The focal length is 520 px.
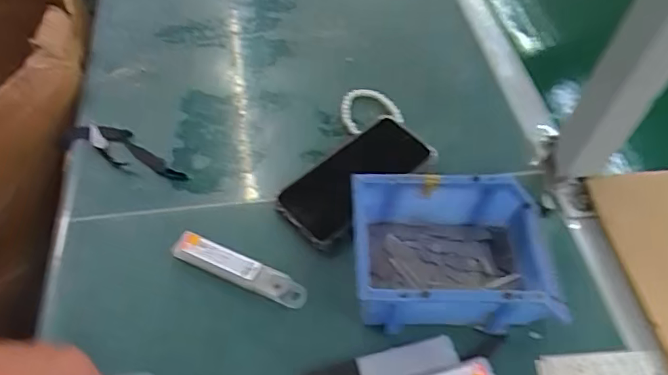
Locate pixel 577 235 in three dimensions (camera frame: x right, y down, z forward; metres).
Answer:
(0.241, 0.047, 0.517)

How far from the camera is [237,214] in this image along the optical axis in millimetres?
507

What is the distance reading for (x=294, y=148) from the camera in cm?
55.8

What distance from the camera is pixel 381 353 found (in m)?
0.426

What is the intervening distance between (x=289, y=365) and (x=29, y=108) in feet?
1.307

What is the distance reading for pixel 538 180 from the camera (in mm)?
552

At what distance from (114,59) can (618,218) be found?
1.944 ft

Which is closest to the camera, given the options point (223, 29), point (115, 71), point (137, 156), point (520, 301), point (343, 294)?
point (520, 301)

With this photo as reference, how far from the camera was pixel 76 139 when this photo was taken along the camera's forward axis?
1.841 ft

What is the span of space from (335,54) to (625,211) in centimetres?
36.2

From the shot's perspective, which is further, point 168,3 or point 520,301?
point 168,3

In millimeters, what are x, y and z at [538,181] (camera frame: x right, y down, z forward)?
(216, -6, 553)

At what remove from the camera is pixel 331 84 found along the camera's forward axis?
60.3 cm

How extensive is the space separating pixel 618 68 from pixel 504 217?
0.532 ft

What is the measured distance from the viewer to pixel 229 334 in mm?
444

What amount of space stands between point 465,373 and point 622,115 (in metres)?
0.256

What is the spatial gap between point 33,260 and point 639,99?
26.81 inches

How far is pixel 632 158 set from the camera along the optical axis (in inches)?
23.42

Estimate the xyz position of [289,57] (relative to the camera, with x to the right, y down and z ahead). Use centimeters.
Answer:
(-5.5, -16.1, 64.5)

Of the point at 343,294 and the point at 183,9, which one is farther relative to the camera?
the point at 183,9

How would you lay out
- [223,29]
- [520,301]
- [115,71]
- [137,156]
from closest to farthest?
[520,301], [137,156], [115,71], [223,29]

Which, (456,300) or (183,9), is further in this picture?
(183,9)

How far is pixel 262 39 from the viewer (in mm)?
652
